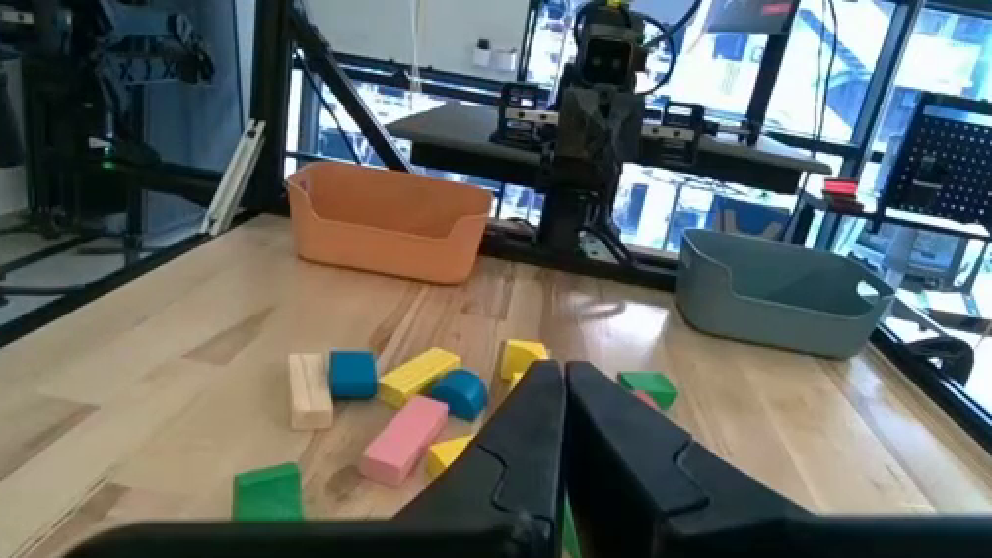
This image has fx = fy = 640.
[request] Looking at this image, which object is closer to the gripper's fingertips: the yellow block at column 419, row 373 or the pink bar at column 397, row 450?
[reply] pink bar
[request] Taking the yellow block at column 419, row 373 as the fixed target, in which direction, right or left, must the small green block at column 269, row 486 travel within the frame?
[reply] right
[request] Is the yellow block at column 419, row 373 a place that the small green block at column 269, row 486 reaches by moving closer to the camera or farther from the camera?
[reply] farther
